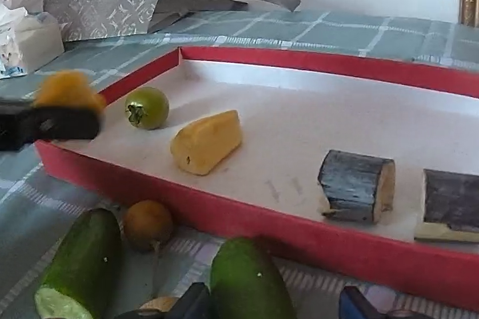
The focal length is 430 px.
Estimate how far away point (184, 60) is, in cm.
40.2
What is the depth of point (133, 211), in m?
0.216
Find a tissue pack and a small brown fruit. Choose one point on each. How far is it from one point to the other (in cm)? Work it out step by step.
Tissue pack: pixel (10, 46), depth ≈ 49.3 cm
Small brown fruit: pixel (148, 224), depth ≈ 21.2 cm
Offset in the image plane ≈ 38.0 cm
Depth offset = 49.3 - 21.2 = 28.1 cm
Straight-line distance = √(offset in the image plane² + depth offset²) = √(38.0² + 28.1²) = 47.3 cm
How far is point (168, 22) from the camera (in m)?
0.591
